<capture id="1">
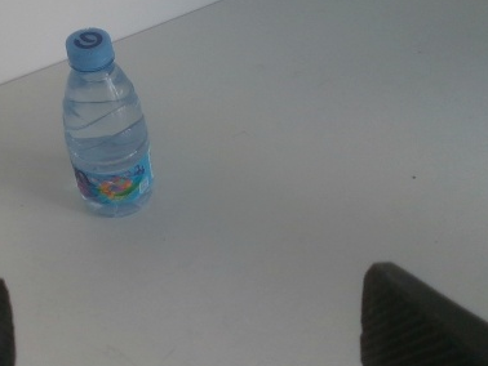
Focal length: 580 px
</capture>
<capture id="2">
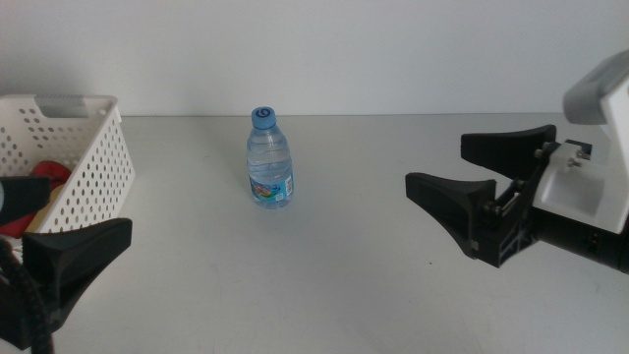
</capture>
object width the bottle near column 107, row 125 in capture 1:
5.9 centimeters
